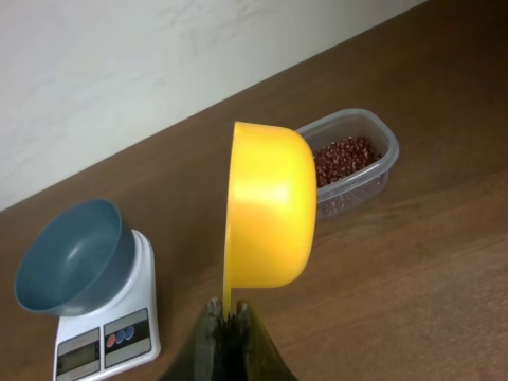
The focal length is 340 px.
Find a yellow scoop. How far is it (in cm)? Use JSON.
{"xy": [272, 173], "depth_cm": 10.0}
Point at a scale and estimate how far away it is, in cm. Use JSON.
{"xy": [107, 342], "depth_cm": 43.7}
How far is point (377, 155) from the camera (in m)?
0.433
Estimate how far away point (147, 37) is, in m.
0.623
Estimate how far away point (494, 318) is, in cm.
31.2
